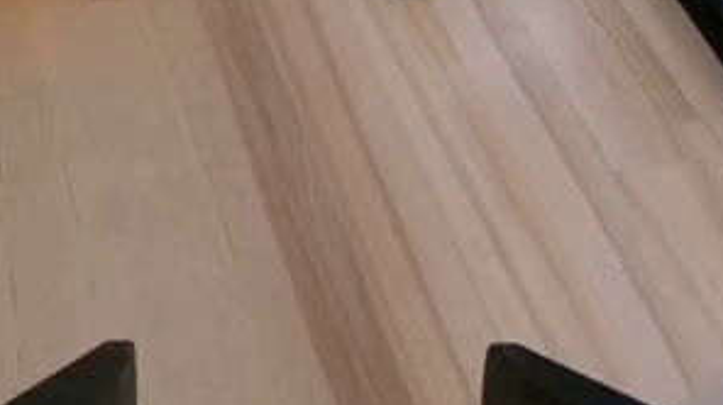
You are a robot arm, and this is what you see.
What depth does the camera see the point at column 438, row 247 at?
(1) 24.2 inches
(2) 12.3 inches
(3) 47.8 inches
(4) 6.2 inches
2
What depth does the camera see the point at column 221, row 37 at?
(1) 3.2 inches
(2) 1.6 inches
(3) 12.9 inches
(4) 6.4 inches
3
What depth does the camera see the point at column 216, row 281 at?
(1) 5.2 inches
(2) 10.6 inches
2
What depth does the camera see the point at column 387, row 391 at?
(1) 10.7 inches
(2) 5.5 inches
1
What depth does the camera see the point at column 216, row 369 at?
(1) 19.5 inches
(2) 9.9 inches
2
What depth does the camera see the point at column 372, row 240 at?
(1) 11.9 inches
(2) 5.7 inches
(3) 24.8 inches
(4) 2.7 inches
1
